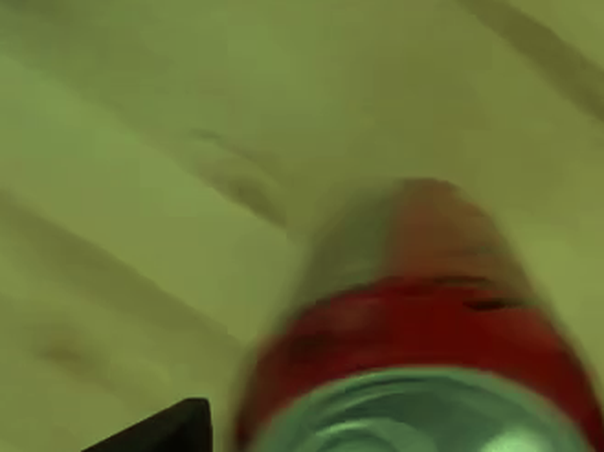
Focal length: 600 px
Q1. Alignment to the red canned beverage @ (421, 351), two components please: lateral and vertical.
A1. left by 0.2 inches, up by 1.0 inches

